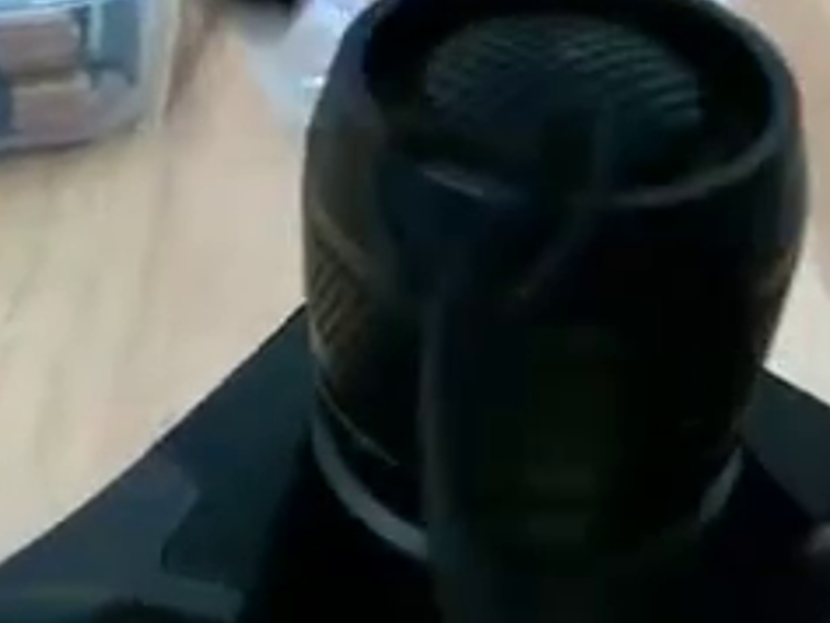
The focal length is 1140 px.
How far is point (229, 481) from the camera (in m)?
0.070
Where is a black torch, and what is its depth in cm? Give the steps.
Pixel: (555, 180)
Edge pixels: (320, 367), (758, 367)
Size in pixels = 758 - 320 = 438 px
Physical size: about 2.7 cm
Distance from the camera = focal length * physical size / size in pixels = 1140 * 2.7 / 438 = 7.0 cm
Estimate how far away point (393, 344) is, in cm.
6.7
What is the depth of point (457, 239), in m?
0.063
